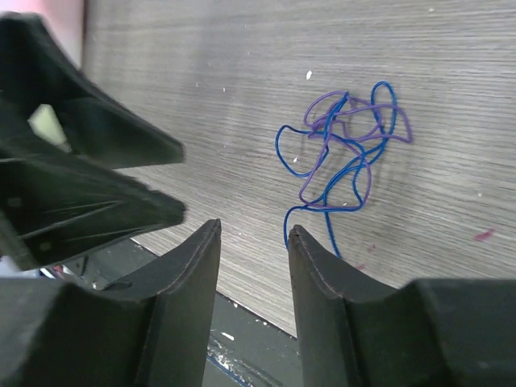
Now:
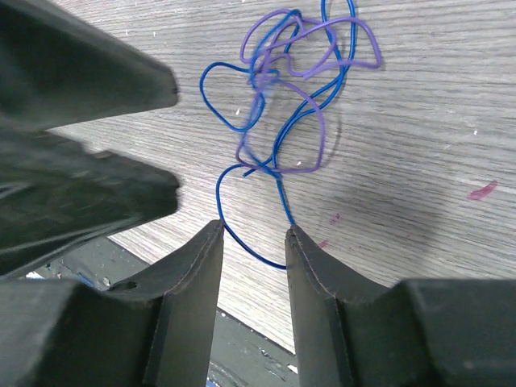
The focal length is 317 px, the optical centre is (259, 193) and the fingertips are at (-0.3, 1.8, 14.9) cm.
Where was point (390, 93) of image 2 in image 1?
[419, 161]
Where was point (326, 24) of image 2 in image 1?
[374, 107]
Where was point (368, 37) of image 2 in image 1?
[404, 120]
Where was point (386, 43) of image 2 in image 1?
[418, 126]
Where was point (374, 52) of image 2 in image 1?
[408, 131]
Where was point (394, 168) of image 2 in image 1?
[420, 214]
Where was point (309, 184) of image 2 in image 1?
[352, 220]
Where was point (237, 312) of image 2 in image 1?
[279, 321]
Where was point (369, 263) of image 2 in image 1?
[396, 283]
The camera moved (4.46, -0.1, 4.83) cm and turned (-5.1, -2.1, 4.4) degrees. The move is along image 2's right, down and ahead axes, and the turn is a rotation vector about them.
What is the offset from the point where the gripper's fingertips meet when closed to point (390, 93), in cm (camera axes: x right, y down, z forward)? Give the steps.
In image 1: (419, 161)
Lens distortion: small
Corrected for the turn = (419, 161) rotated by (5.1, 2.1, -4.4) degrees = (432, 118)
Parallax in x = 432 − 390 = 42 px
Pixels from centre = 432 − 259 = 173 px
Depth = (focal length × move right − pixels from centre × move ahead) ÷ parallax = (317 × 4.46 − 173 × 4.83) ÷ 42 = (1413.82 − 835.59) ÷ 42 = 578.23 ÷ 42 = 13.8 cm
Right of the camera = (x − centre x) × depth ÷ focal length = (390 − 259) × 13.8 ÷ 317 = 5.7 cm
Down from the camera = (y − centre y) × depth ÷ focal length = (93 − 193) × 13.8 ÷ 317 = -4.4 cm
Offset = (right, down, depth) − fingertips = (5.7, -4.4, 13.8) − (-0.3, 1.8, 14.9) = (6.0, -6.2, -1.1) cm
Between the fingers? no
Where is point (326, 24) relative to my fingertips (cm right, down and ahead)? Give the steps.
In image 1: (374, 107)
Lens distortion: small
Corrected for the turn = (374, 107) rotated by (5.1, 2.1, -4.4) degrees = (383, 65)
Parallax in x = 383 − 326 = 57 px
Pixels from centre = 383 − 259 = 124 px
Depth = (focal length × move right − pixels from centre × move ahead) ÷ parallax = (317 × 4.46 − 124 × 4.83) ÷ 57 = (1413.82 − 598.92) ÷ 57 = 814.9 ÷ 57 = 14.3 cm
Right of the camera = (x − centre x) × depth ÷ focal length = (326 − 259) × 14.3 ÷ 317 = 3.0 cm
Down from the camera = (y − centre y) × depth ÷ focal length = (24 − 193) × 14.3 ÷ 317 = -7.6 cm
Offset = (right, down, depth) − fingertips = (3.0, -7.6, 14.3) − (-0.3, 1.8, 14.9) = (3.3, -9.4, -0.6) cm
Between the fingers? no
